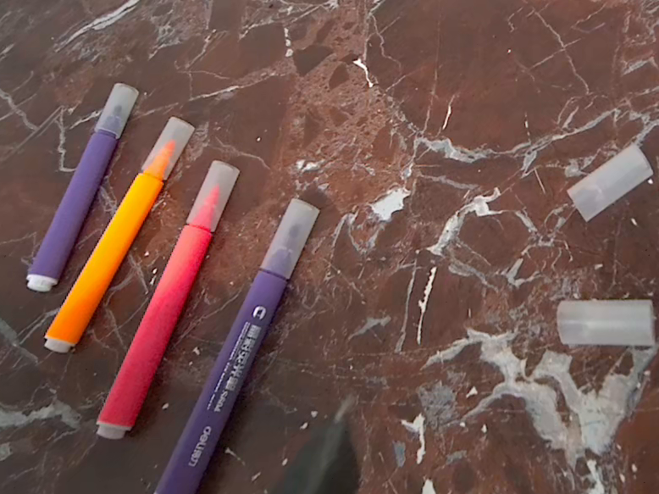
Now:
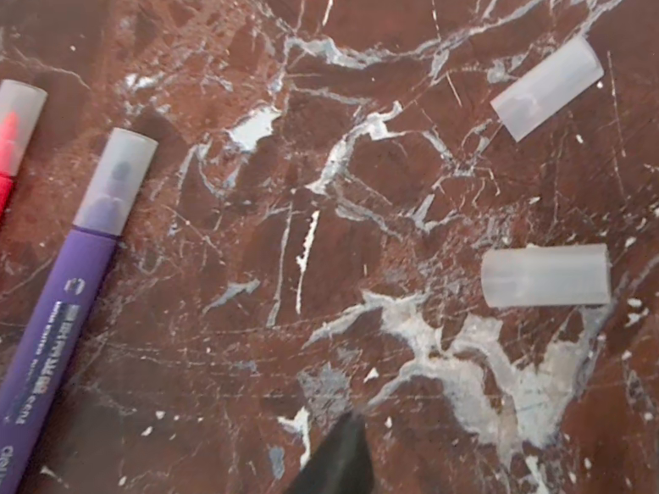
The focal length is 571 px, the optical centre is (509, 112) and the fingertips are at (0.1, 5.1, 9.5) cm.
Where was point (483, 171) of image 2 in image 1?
[560, 242]
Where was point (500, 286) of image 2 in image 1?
[570, 327]
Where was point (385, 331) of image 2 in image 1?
[483, 360]
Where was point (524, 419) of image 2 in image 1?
[587, 431]
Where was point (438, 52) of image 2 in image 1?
[528, 152]
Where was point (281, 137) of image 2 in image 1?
[409, 211]
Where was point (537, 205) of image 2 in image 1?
[600, 270]
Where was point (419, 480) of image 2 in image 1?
[506, 473]
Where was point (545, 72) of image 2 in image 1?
[609, 170]
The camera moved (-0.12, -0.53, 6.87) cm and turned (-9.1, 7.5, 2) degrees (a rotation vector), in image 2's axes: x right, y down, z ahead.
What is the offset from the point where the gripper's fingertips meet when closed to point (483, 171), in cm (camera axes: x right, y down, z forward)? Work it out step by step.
Match in image 1: (560, 242)
Lens distortion: small, but non-square pixels can throw off triangulation
Depth ≈ 18.9 cm
Right of the camera ≈ -0.9 cm
Down from the camera ≈ 1.8 cm
From the fingertips = (right, down, depth) − fingertips = (-0.9, 1.8, 18.9) − (0.1, 5.1, 9.5) = (-1.0, -3.3, 9.4) cm
Between the fingers? no
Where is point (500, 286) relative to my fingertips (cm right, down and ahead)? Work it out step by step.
Match in image 1: (570, 327)
Lens distortion: small, but non-square pixels can throw off triangulation
Depth ≈ 16.4 cm
Right of the camera ≈ -0.3 cm
Down from the camera ≈ 4.7 cm
From the fingertips = (right, down, depth) − fingertips = (-0.3, 4.7, 16.4) − (0.1, 5.1, 9.5) = (-0.4, -0.4, 6.9) cm
Between the fingers? no
